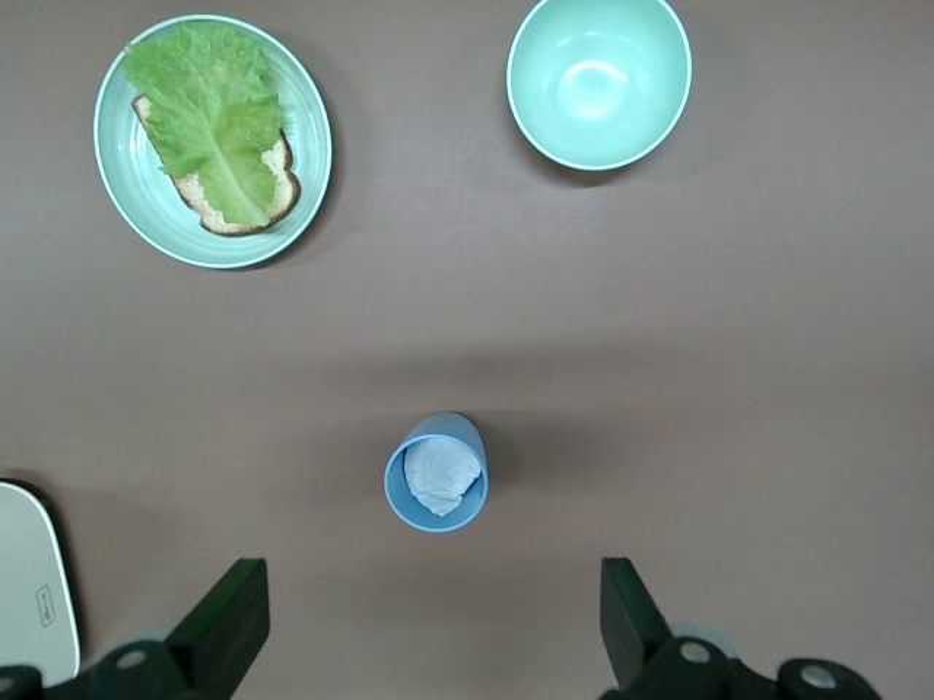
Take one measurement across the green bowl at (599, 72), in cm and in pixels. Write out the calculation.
Actual span ≈ 13.5 cm
Opposite edges: (507, 85), (689, 85)
Apparent span = 689 - 507 = 182 px
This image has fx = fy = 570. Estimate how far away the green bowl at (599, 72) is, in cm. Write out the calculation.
Distance = focal length · actual span / apparent span = 570 · 13.5 / 182 = 42.3 cm
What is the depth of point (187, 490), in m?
0.554
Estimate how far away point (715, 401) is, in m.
0.510
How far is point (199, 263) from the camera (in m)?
0.489
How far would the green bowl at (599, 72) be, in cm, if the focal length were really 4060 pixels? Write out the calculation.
Distance = focal length · actual span / apparent span = 4060 · 13.5 / 182 = 301.2 cm
